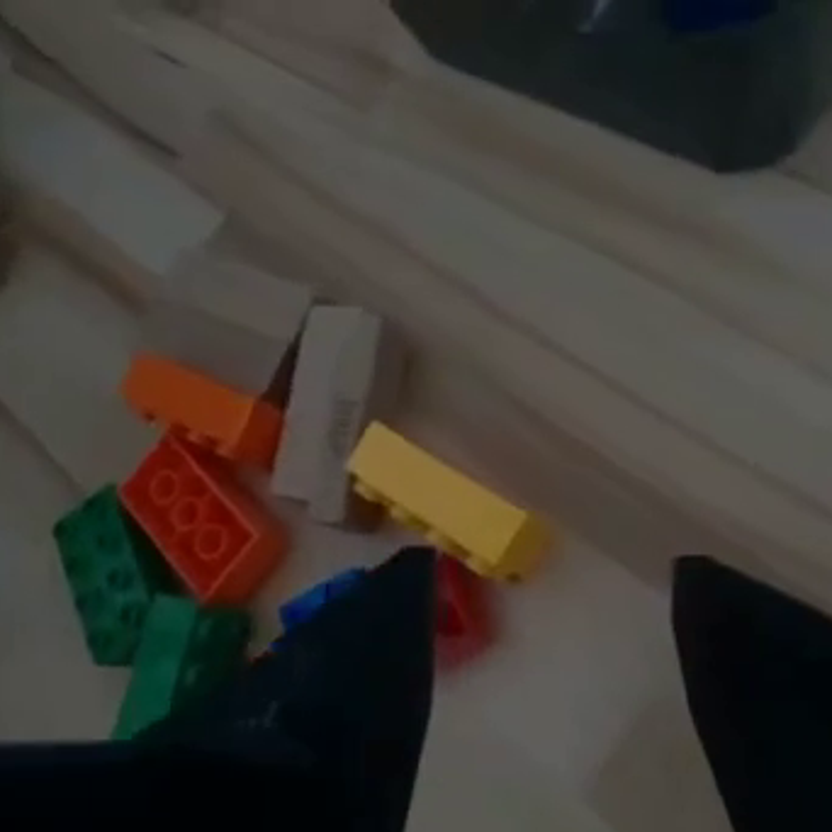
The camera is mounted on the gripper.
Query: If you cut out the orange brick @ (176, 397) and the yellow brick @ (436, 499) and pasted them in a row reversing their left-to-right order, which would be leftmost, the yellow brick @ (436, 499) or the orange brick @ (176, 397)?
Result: the yellow brick
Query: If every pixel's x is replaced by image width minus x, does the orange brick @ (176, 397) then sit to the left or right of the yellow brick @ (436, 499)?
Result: right
